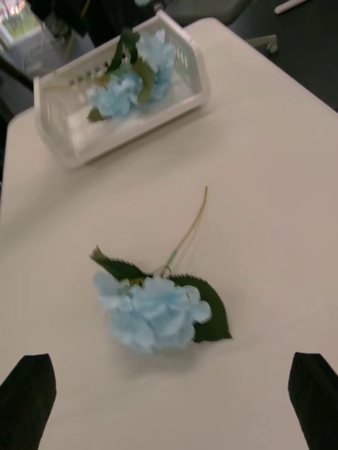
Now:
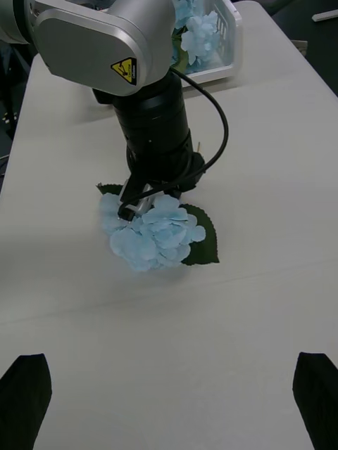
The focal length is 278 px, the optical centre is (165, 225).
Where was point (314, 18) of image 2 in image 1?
[276, 11]
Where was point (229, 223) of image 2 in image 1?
[234, 278]
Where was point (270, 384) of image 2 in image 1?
out of view
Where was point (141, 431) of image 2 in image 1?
out of view
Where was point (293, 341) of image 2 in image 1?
out of view
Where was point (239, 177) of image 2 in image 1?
[233, 219]
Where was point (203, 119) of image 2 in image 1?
[182, 157]
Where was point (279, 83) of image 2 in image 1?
[255, 99]
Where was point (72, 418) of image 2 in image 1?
out of view
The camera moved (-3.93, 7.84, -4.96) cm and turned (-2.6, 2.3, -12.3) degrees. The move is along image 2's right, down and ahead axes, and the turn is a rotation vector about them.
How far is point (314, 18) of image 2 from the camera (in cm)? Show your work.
Match in image 1: (276, 11)
Lens distortion: too large to triangulate
Depth: about 218.8 cm
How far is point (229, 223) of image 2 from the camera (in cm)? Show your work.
Match in image 1: (234, 278)
Lens distortion: small
With the camera's turn undone = (234, 278) rotated by (2.6, -2.3, 12.3) degrees = (211, 277)
Parallax in y = 277 - 223 = 54 px
Pixels from centre = 277 - 225 = 52 px
Depth = (focal length * move down - pixels from centre * move ahead) / parallax = (278 * 7.84 - 52 * (-4.96)) / 54 = (2179.52 - (-257.92)) / 54 = 2437.44 / 54 = 45.1 cm
